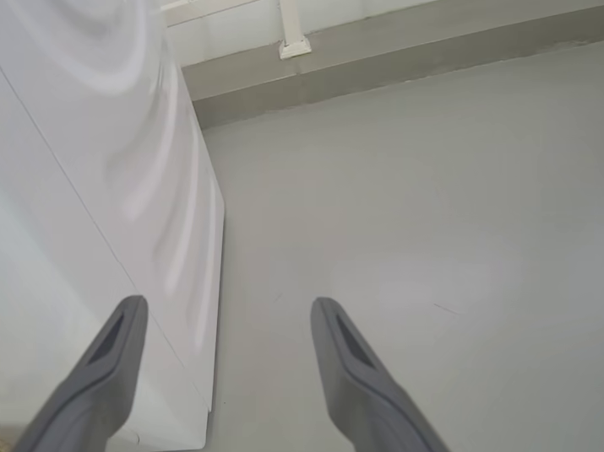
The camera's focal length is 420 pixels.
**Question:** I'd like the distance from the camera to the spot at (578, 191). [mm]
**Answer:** 657 millimeters

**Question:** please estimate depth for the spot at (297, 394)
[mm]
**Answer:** 462 millimeters

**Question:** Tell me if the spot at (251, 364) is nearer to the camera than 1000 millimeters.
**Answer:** yes

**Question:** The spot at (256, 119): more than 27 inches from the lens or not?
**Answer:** yes

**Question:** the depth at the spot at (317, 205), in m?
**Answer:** 0.728 meters

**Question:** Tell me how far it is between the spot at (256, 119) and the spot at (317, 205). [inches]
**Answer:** 15.4 inches

